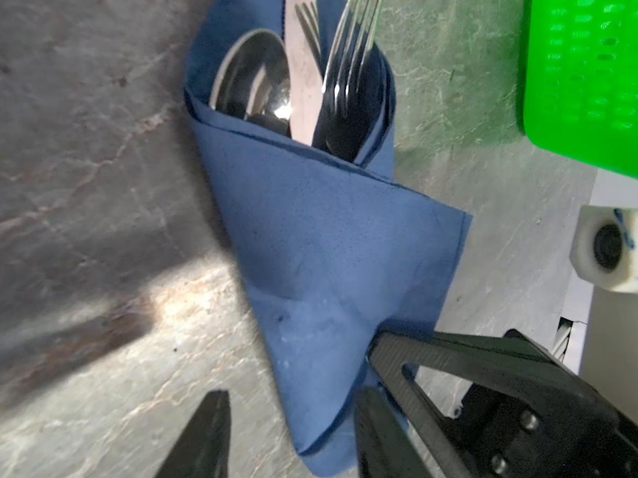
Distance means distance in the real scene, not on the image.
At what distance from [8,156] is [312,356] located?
4.46 inches

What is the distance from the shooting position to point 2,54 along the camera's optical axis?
0.213ft

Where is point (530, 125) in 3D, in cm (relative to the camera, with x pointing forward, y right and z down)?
(24.6, 13.7, -7.1)

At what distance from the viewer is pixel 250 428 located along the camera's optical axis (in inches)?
5.97

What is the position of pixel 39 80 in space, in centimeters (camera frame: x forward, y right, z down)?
(7.0, -6.1, -3.2)

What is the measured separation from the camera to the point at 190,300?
0.114 m

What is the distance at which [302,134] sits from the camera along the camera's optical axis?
0.389 feet

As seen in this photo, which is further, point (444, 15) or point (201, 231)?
point (444, 15)

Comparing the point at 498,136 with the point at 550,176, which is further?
the point at 550,176

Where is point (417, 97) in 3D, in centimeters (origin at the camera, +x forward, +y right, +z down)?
(16.6, 4.5, -6.2)

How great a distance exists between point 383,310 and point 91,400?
0.113 m

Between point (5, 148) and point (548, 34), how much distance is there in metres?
0.256

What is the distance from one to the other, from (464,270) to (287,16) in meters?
0.206

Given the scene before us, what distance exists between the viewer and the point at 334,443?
0.170m

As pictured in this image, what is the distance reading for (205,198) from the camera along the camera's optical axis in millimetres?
107

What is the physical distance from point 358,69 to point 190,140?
6.8 cm

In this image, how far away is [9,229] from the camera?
0.245ft

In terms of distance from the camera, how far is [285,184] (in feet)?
0.357

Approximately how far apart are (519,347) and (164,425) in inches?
6.19

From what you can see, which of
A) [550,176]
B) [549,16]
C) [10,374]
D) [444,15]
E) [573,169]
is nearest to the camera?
[10,374]

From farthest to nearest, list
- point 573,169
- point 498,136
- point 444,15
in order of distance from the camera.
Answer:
1. point 573,169
2. point 498,136
3. point 444,15

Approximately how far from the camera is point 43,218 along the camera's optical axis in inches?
3.10

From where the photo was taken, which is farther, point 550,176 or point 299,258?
point 550,176
